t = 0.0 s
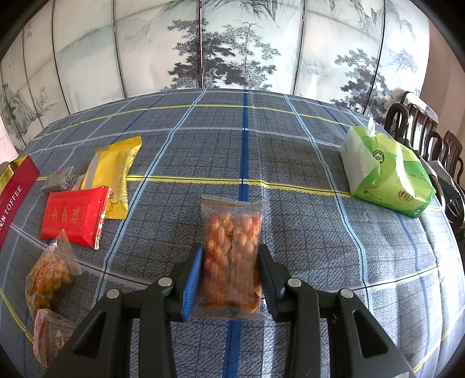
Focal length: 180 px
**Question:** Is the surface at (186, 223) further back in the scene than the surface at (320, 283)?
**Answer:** yes

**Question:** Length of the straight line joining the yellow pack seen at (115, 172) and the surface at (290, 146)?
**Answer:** 21.6cm

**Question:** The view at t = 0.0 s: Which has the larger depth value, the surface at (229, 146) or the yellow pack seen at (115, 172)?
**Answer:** the surface at (229, 146)

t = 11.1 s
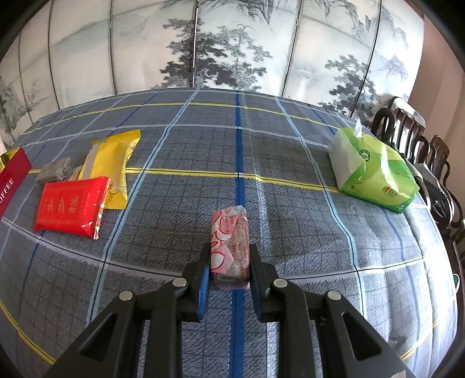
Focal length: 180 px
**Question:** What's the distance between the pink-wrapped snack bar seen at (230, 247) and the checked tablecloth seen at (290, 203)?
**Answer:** 9.1cm

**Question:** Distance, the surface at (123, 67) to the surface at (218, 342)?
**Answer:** 114.2cm

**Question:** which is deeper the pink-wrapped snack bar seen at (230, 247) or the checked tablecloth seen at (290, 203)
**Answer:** the checked tablecloth

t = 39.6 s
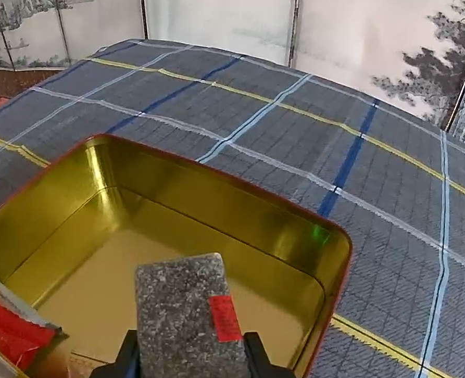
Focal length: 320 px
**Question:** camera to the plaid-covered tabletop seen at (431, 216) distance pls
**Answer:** 24.2cm

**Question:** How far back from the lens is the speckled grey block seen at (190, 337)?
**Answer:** 9.4cm

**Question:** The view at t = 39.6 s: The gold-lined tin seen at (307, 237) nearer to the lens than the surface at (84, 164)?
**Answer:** yes

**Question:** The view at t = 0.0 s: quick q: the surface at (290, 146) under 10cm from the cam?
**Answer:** no

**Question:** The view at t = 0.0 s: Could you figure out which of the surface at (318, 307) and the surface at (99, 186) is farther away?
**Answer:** the surface at (99, 186)

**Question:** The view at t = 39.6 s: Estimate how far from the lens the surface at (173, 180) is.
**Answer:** 19.6cm

